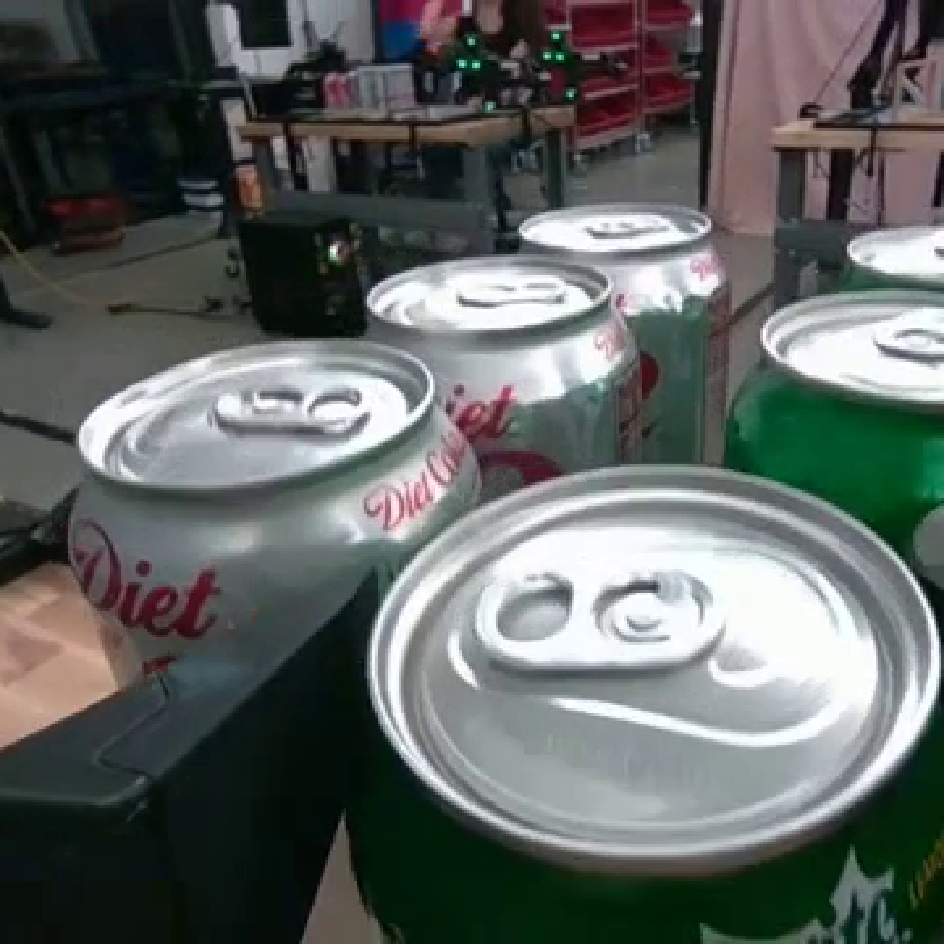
If the green can at (651, 688) were knocked directly away from the silver Diet can at (247, 512), would it slide toward the left or right edge of the picture?
right
A vertical line sweeps across the photo from right to left. Which does it reach last, the silver Diet can at (247, 512) or the green can at (651, 688)?
the silver Diet can
